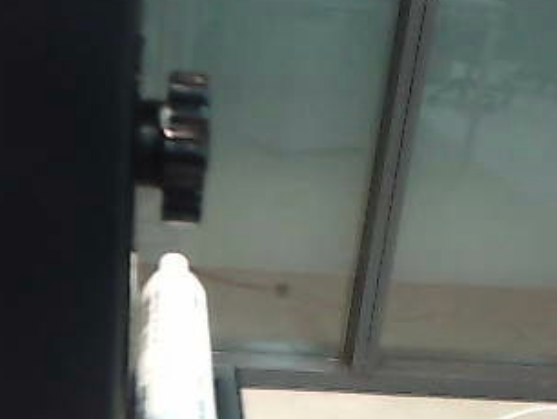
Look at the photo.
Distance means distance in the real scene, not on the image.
Pixel column 350, row 153 and pixel column 503, row 306 are 0.5 m apart.
As far as I can tell, pixel column 281, row 217 is 1.6 m from the camera.
The camera's distance to pixel column 516, row 246 comes out to 1.6 m.
As far as I can tell, pixel column 350, row 153 is 1.5 m from the camera.
